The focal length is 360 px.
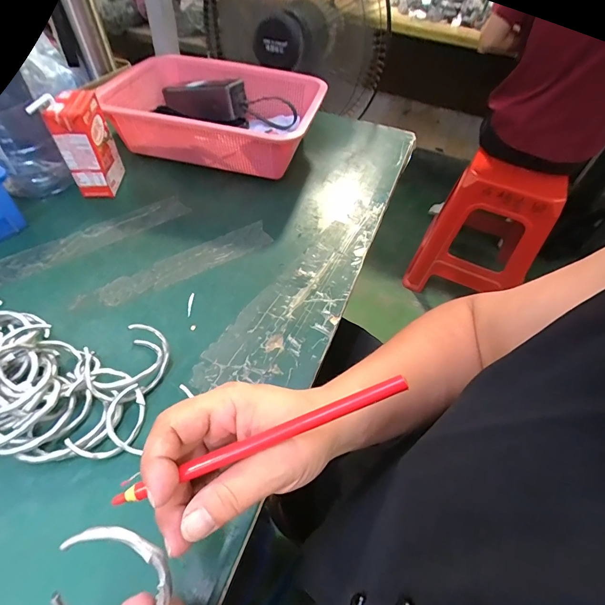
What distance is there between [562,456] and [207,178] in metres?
0.497

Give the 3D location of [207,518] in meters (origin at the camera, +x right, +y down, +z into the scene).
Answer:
(-0.047, 0.107, 0.176)

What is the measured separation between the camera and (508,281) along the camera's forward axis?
49.86 inches

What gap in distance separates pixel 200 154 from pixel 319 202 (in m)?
0.182

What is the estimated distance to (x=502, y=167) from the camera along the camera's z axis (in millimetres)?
1064

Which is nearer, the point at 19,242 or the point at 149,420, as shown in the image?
the point at 149,420

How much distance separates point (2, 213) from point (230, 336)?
29.9cm

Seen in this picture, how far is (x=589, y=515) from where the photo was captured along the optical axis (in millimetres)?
138

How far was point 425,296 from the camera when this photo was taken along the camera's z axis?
4.476 feet

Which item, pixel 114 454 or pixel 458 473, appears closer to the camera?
pixel 458 473

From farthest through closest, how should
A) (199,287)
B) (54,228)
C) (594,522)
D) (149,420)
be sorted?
(54,228), (199,287), (149,420), (594,522)

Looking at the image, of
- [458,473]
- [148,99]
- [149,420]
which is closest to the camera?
[458,473]

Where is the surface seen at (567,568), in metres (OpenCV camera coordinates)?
(0.099, 0.100, 0.134)

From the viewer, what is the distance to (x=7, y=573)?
22.7 centimetres

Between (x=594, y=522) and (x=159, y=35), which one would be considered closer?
(x=594, y=522)

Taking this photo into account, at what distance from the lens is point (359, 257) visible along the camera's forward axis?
429mm

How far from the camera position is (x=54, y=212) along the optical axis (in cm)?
45.1

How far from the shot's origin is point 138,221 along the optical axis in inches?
17.67

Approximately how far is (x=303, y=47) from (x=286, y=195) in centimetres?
31.6

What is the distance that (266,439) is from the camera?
0.190 metres

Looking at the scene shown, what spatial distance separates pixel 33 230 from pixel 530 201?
1.207m

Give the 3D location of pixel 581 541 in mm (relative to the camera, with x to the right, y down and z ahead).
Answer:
(106, 91, 135)

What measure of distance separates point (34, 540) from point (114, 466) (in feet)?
0.199
